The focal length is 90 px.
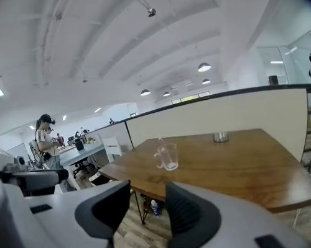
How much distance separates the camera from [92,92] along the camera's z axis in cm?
367.4

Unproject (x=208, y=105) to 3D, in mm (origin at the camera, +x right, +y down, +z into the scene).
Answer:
(401, -144, 668)

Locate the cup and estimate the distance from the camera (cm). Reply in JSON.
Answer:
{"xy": [170, 156], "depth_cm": 35.9}

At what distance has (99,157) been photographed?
1963 millimetres

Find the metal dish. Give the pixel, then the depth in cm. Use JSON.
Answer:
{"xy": [220, 137], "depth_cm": 52.0}

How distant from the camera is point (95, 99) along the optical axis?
3.776 m

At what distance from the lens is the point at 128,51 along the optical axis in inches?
120.92

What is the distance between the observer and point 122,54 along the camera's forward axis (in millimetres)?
3158

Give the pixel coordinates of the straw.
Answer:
(162,145)

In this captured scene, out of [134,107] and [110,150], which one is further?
[134,107]

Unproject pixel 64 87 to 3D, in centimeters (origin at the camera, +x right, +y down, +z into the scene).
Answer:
(-355.2, -157.9, 271.3)

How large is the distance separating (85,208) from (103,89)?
16.503ft

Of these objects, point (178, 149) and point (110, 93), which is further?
point (110, 93)

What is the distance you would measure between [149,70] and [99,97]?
9.352 ft

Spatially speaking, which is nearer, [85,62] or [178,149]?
[178,149]

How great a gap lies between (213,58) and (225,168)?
19.017ft

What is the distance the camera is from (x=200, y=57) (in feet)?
13.182

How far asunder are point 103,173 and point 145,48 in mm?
4274

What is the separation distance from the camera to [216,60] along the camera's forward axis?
4107mm

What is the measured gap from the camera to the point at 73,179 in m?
0.851
